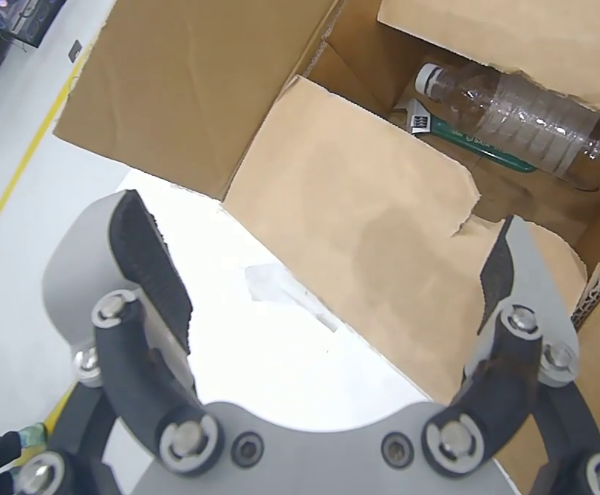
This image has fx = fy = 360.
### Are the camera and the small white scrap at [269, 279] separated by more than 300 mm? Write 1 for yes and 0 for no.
1

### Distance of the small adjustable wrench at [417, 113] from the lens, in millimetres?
352

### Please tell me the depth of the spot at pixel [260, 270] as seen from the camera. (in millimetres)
474

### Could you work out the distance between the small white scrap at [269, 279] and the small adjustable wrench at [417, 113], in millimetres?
270

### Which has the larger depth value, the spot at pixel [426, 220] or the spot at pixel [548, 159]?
spot at pixel [548, 159]

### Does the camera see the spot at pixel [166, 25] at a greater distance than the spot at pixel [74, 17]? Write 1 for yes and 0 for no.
0

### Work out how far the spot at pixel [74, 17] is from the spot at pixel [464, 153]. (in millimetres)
2697

